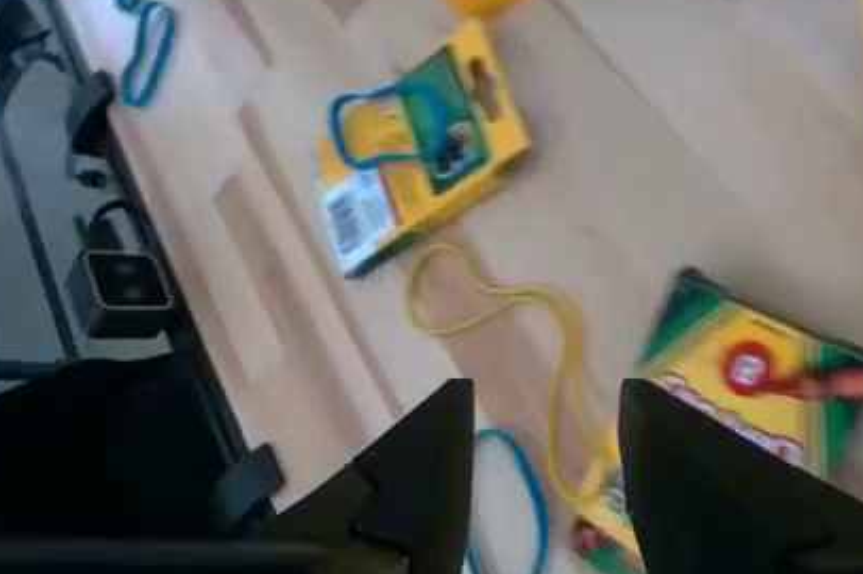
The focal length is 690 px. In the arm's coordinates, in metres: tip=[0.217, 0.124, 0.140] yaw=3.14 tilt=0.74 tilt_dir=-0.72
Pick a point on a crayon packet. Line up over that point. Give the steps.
Crayon packet: pixel (694, 362)
Spot straight below the gripper: (754, 380)
Offset right in the image: about -0.020 m
Offset up in the image: about 0.006 m
Image right, in the arm's axes = (cos(yaw), sin(yaw)) = (cos(3.14), sin(3.14)) = (-1.000, 0.002)
Image up, in the arm's axes = (-sin(yaw), cos(yaw)) = (-0.002, -1.000)
Move = offset right * image right + offset up * image up = -0.020 * (-1.000, 0.002) + 0.006 * (-0.002, -1.000) = (0.020, -0.006) m
Target = tip + move = (0.217, 0.124) + (0.020, -0.006) = (0.237, 0.118) m
Distance to move = sqrt(0.020^2 + (-0.006)^2) = 0.021 m
Lined up already (within 0.02 m)? 0.021 >= 0.02, so no
